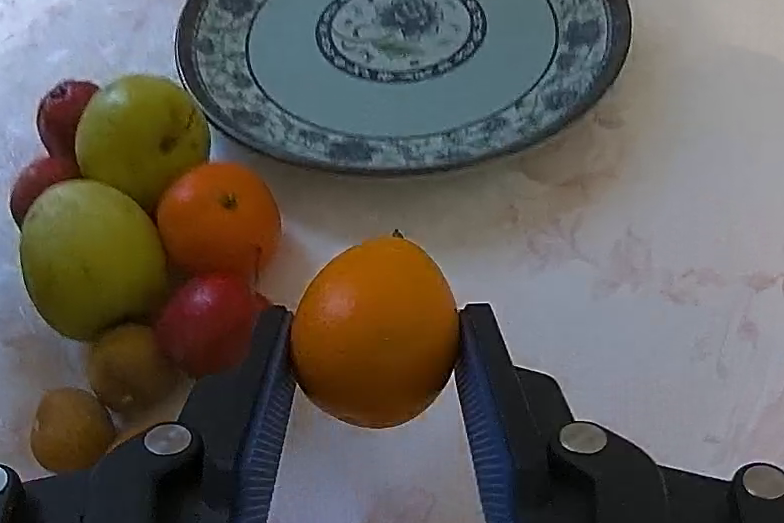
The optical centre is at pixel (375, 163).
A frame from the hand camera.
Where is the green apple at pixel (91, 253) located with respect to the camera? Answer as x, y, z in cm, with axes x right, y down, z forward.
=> [-7.6, 2.1, 14.9]
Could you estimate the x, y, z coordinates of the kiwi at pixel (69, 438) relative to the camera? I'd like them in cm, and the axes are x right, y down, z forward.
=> [-8.1, 7.0, 13.6]
